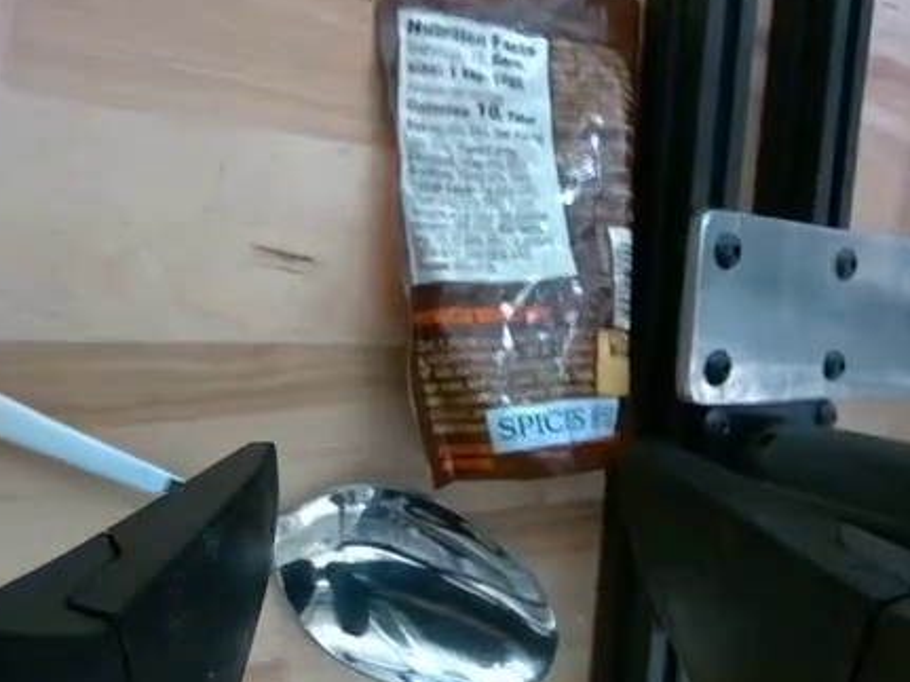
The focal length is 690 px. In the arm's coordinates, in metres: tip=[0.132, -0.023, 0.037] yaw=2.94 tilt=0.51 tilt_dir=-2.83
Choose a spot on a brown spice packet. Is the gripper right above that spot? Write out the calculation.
Brown spice packet: pixel (509, 237)
Spot straight below the gripper: (338, 419)
Error right in the image ≈ 0.041 m
Error up in the image ≈ 0.042 m
Image right, in the arm's axes = (cos(yaw), sin(yaw)) = (cos(2.94), sin(2.94)) = (-0.980, 0.200)
Image up, in the arm's axes = (-sin(yaw), cos(yaw)) = (-0.200, -0.980)
Move = error right * image right + error up * image up = 0.041 * (-0.980, 0.200) + 0.042 * (-0.200, -0.980) = (-0.049, -0.033) m
New position = tip + move = (0.132, -0.023) + (-0.049, -0.033) = (0.083, -0.056) m
Length of the move = sqrt((-0.049)^2 + (-0.033)^2) = 0.059 m
Lined up (within 0.02 m)? 0.059 >= 0.02, so no
